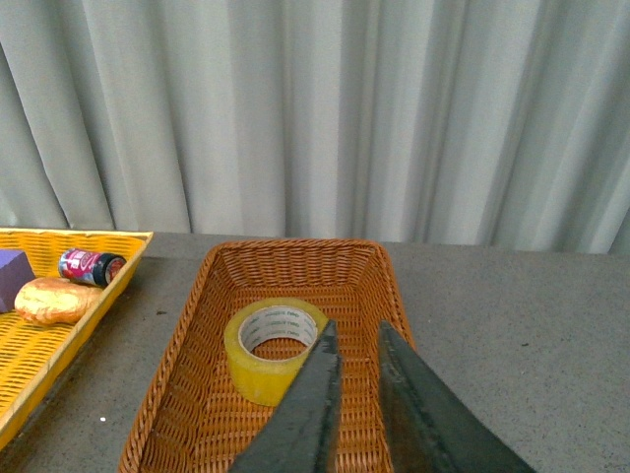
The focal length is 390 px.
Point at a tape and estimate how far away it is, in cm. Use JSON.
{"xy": [261, 379], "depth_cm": 35.8}
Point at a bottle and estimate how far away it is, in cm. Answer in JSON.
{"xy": [80, 265], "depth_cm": 52.4}
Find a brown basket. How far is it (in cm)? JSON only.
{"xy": [193, 424], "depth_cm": 36.0}
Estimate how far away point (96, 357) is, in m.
0.453
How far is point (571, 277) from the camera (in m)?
0.606
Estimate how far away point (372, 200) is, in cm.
69.0
